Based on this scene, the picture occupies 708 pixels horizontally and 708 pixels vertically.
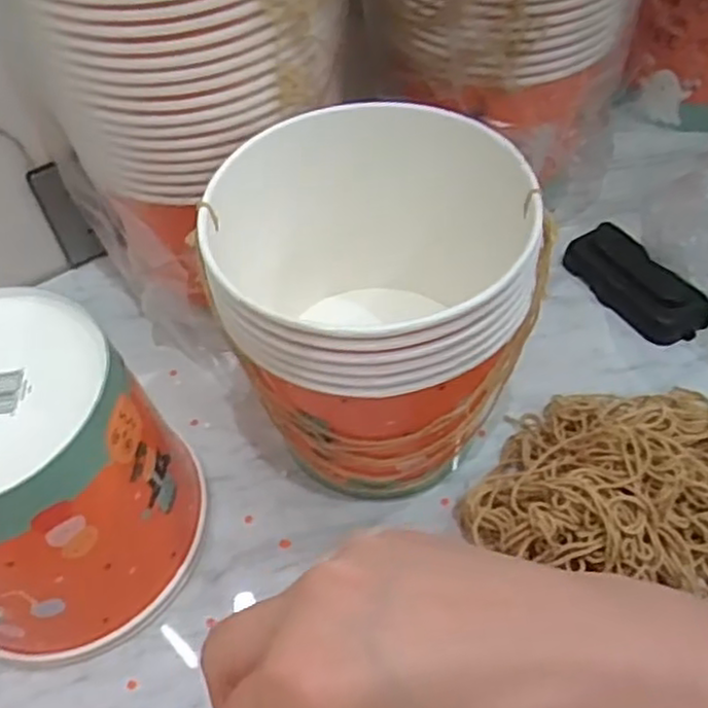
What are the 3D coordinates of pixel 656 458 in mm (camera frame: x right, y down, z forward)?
(159, 55, 389)

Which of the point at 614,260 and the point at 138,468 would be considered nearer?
the point at 138,468

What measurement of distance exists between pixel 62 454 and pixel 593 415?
0.964ft

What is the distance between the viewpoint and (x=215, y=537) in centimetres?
43.5

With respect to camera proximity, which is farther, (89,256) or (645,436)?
(89,256)

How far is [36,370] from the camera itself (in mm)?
352

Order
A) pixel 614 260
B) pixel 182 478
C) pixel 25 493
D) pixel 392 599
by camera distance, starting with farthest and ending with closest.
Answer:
pixel 614 260 → pixel 182 478 → pixel 25 493 → pixel 392 599

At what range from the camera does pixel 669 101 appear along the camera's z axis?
645 millimetres

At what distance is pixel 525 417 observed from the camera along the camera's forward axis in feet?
1.567

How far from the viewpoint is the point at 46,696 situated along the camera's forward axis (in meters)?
0.382

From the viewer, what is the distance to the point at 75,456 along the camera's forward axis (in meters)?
0.321

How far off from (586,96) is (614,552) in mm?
311

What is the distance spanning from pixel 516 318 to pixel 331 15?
197mm

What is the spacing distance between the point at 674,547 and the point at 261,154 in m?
0.297

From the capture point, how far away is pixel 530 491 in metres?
0.395

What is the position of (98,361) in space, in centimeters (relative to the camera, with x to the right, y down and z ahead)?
(-12.1, 0.4, 34.3)

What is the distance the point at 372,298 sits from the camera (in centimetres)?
48.4

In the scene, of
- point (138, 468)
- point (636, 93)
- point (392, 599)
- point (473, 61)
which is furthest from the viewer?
point (636, 93)

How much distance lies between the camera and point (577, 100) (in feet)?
1.649

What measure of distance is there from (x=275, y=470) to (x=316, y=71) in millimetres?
241

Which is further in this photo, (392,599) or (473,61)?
(473,61)

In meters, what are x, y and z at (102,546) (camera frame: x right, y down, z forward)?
(-0.124, 0.095, 0.358)

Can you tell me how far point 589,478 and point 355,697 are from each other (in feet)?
0.824
